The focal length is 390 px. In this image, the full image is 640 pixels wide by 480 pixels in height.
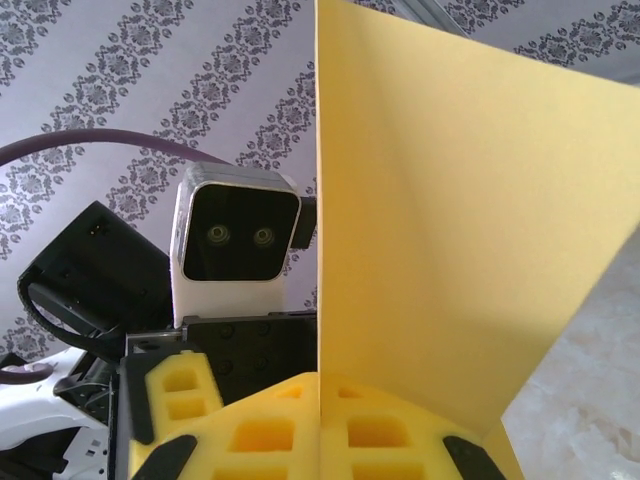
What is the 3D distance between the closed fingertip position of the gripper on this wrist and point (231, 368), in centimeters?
6.7

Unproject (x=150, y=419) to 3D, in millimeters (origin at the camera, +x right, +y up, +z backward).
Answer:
(-44, -45, -101)

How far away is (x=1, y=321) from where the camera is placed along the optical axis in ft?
2.132

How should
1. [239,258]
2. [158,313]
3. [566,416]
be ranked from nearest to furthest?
[239,258]
[158,313]
[566,416]

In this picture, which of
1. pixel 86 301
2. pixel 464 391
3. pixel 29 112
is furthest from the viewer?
pixel 29 112

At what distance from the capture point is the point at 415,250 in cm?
7.8

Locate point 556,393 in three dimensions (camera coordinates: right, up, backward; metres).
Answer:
(0.234, -0.148, -0.387)

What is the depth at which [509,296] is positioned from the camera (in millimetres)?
77

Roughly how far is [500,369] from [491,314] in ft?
0.047

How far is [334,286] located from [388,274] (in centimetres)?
1.1

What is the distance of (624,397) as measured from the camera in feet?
1.110

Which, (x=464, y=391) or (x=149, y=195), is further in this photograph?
(x=149, y=195)

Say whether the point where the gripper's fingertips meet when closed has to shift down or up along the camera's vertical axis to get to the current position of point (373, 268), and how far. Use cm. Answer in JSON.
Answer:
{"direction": "up", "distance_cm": 3.0}

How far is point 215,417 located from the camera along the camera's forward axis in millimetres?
69

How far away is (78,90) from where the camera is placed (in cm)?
61.9

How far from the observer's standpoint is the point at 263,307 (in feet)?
0.534

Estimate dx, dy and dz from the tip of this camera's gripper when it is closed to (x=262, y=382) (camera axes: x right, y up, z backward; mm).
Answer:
(-24, -19, -62)

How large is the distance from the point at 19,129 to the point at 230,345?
2.228ft

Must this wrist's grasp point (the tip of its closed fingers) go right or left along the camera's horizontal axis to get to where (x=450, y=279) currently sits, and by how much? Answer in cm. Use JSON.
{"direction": "right", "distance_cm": 2.5}

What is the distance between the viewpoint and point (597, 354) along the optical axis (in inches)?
14.87

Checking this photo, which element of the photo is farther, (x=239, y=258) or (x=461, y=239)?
(x=239, y=258)

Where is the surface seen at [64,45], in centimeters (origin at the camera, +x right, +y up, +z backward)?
(-39.9, 31.0, -60.6)

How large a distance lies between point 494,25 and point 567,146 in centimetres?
73.4

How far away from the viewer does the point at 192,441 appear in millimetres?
61

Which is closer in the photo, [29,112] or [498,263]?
[498,263]

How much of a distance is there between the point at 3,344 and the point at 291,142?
595 mm

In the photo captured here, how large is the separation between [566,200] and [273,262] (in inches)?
4.19
